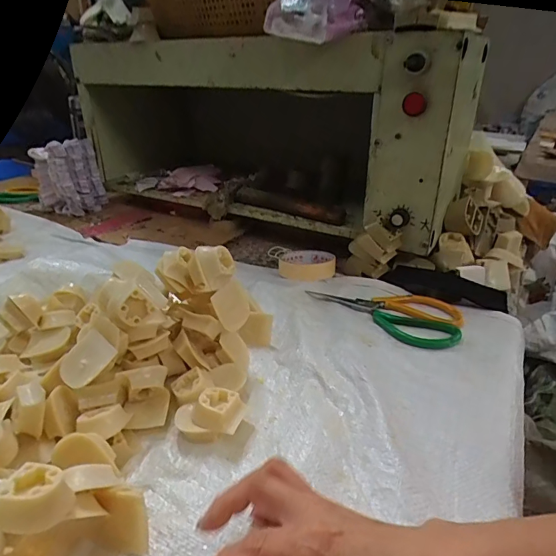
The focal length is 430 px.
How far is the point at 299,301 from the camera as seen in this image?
0.543m

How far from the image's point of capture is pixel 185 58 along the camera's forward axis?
2.228 ft

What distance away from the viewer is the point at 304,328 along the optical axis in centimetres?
49.5

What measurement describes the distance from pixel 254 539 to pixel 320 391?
195mm

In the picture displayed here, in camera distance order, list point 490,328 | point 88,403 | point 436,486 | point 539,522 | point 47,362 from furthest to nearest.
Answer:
point 490,328, point 47,362, point 88,403, point 436,486, point 539,522

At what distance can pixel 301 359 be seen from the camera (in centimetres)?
45.0

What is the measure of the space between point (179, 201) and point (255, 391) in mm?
505

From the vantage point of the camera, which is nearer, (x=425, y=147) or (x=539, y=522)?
(x=539, y=522)

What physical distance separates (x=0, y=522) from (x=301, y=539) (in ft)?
0.527

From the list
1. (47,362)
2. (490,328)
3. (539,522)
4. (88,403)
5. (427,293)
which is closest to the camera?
(539,522)

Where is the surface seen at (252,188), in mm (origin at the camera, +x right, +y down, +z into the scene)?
(-45, -158, 752)

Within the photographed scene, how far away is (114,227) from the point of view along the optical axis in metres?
0.806

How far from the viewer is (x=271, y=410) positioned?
396 millimetres

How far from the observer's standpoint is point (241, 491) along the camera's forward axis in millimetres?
267

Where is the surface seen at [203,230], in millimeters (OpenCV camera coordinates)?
(-139, -88, 789)

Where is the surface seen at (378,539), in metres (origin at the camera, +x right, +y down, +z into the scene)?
(0.056, 0.144, 0.236)

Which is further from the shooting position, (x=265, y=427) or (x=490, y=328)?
(x=490, y=328)

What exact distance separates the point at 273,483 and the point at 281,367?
0.186 metres

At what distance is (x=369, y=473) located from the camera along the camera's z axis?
335 millimetres

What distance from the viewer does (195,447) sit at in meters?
0.356

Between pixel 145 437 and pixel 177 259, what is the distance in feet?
0.532

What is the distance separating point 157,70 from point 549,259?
1.111 meters
